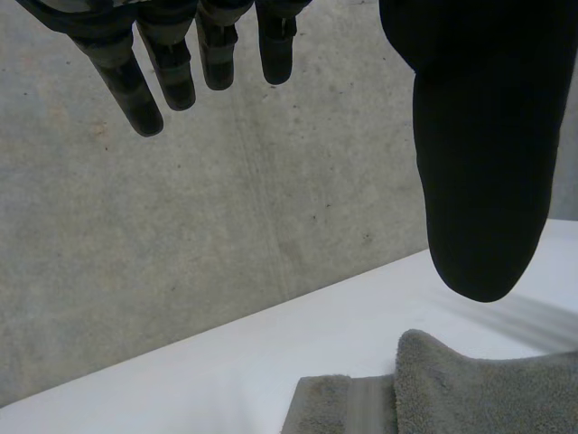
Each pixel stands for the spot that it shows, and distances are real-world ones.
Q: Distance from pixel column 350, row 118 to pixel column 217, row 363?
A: Approximately 54.2 cm.
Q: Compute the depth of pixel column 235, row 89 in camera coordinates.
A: Approximately 66.9 cm.
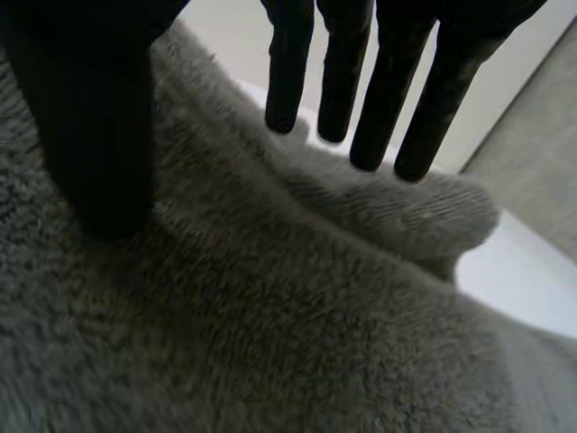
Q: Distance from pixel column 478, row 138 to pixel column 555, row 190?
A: Approximately 20.7 cm.
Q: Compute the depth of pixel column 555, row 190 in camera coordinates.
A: Approximately 61.8 cm.
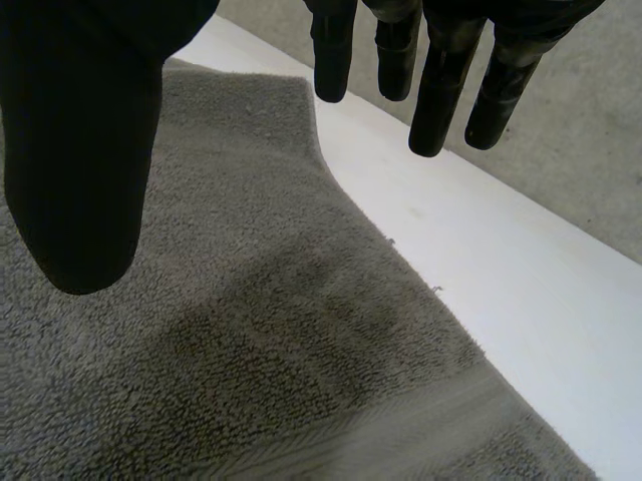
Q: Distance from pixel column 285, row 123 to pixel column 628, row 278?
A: Approximately 55.1 cm.
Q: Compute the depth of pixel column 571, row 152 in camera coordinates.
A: Approximately 61.3 cm.
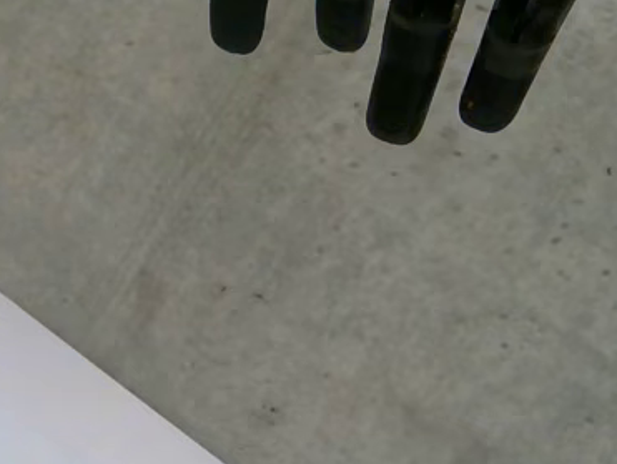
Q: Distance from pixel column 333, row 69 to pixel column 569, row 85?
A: Approximately 21.7 cm.
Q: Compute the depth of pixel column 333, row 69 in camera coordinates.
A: Approximately 67.7 cm.
